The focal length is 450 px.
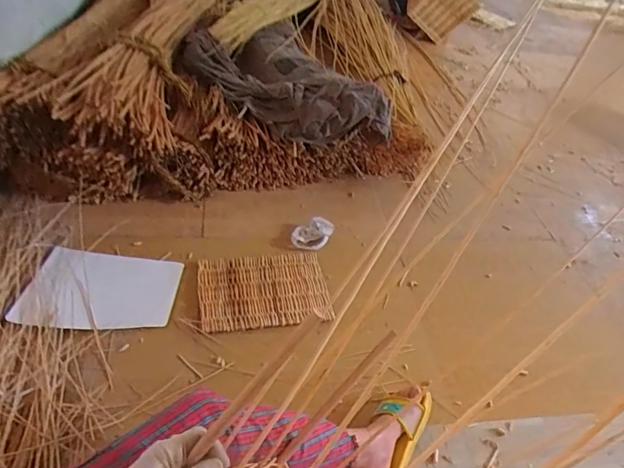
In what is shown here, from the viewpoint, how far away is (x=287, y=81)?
150.7cm

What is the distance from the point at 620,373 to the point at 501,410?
0.41 metres

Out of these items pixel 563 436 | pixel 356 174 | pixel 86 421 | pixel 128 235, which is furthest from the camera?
pixel 356 174

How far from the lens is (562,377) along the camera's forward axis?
3.934 ft

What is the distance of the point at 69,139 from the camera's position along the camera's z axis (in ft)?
4.03

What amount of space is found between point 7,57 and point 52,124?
0.26 metres

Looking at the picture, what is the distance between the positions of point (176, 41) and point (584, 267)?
1.54 metres

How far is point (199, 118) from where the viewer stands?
58.56 inches

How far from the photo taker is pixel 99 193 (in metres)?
1.31

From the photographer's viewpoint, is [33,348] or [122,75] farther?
[122,75]

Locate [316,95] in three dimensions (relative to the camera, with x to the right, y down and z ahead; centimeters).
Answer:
(1.5, -44.6, 145.2)

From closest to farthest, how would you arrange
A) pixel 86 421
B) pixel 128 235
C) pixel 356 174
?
pixel 86 421, pixel 128 235, pixel 356 174

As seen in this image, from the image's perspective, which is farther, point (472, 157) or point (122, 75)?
point (472, 157)

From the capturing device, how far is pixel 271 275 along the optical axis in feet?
4.14

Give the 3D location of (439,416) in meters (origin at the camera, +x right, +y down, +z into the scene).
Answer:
(0.295, 0.423, 1.049)

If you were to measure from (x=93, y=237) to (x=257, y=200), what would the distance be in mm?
505

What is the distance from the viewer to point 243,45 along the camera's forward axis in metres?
1.75

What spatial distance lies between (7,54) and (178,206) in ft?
2.07

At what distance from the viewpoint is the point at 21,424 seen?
0.84 metres

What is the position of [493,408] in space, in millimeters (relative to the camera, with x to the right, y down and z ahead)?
(452, 433, 1124)

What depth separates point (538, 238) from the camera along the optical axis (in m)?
1.56

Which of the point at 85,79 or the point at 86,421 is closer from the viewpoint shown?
the point at 86,421

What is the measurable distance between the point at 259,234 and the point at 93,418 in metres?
0.66
